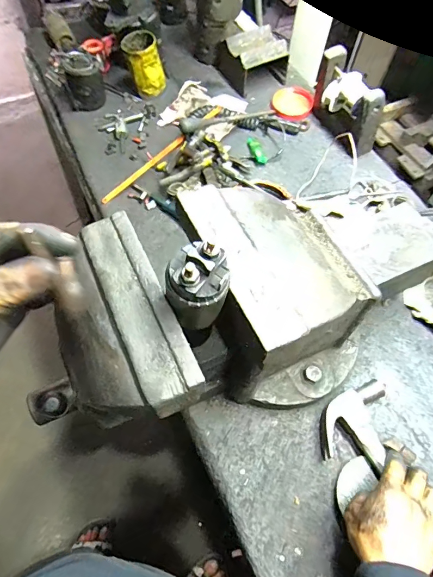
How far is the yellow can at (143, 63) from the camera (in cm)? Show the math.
Edge pixels: (133, 31), (158, 95)
Physical span ≈ 15.7 cm
Span in pixels = √((158 - 133)² + (95 - 31)²) = 69 px
Focal length ≈ 390 px
Distance = focal length · physical span / span in pixels = 390 · 15.7 / 69 = 88.7 cm
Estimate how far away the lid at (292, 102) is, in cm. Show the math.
Edge pixels: (270, 103), (313, 103)
Physical span ≈ 9.8 cm
Span in pixels = 313 - 270 = 43 px
Distance = focal length · physical span / span in pixels = 390 · 9.8 / 43 = 88.9 cm
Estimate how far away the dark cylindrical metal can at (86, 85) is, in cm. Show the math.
Edge pixels: (75, 50), (90, 111)
Physical span ≈ 14.0 cm
Span in pixels = √((90 - 75)² + (111 - 50)²) = 63 px
Distance = focal length · physical span / span in pixels = 390 · 14.0 / 63 = 86.7 cm
